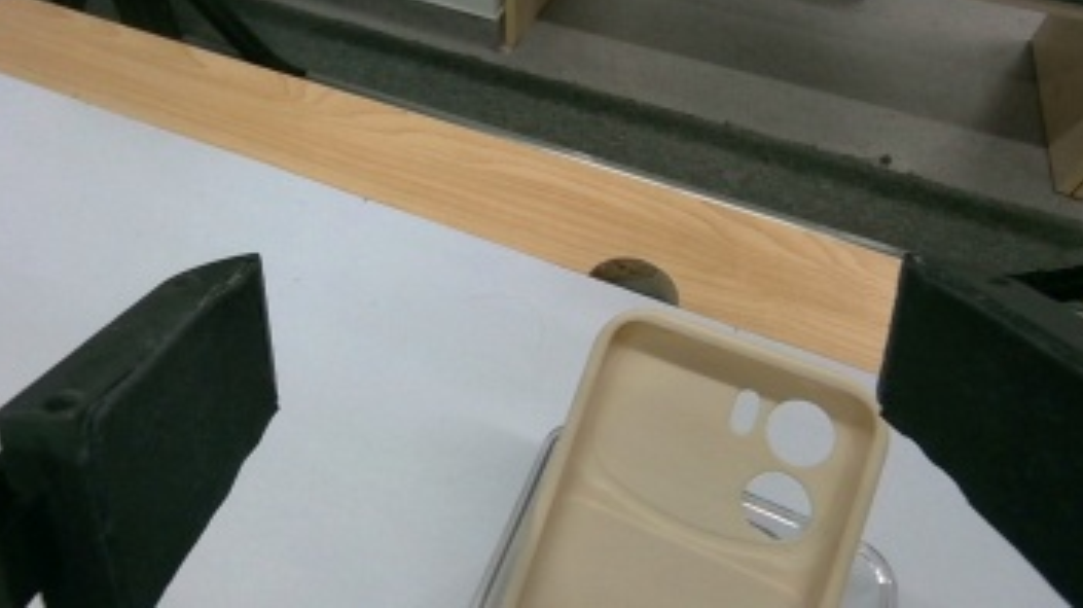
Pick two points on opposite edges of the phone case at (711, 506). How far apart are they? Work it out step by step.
True size: about 8.1 cm
Endpoints: (555, 451), (851, 556)
Apparent size = sqrt((851 - 555)^2 + (556 - 451)^2) = 314 px
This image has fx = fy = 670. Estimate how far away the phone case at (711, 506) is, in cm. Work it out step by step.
Depth = focal length * true size / apparent size = 670 * 8.1 / 314 = 17.3 cm
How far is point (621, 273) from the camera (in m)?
0.36
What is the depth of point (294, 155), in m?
0.42
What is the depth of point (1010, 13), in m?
1.72
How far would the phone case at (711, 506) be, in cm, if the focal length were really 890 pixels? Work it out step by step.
Depth = focal length * true size / apparent size = 890 * 8.1 / 314 = 23.0 cm
